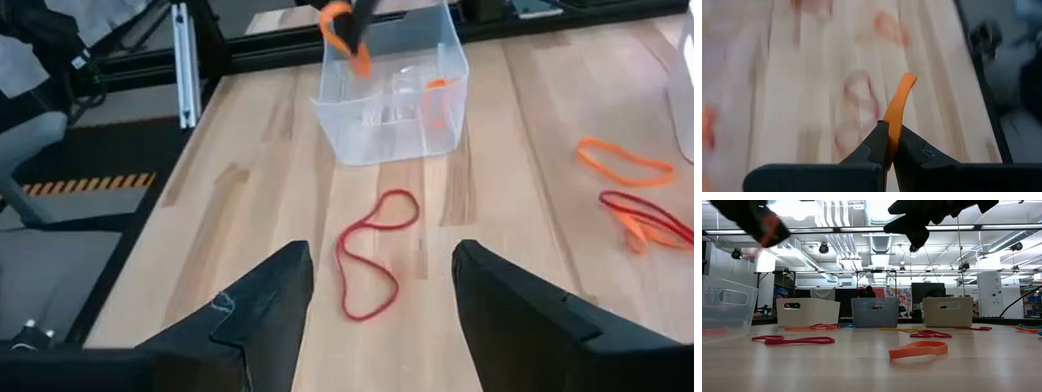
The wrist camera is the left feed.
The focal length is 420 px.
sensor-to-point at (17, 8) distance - 21.2 inches.
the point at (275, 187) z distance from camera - 16.4 inches.
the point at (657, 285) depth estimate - 10.8 inches.
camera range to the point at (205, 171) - 17.9 inches.
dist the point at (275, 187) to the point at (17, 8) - 17.5 inches.
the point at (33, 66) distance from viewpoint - 91.0 inches.
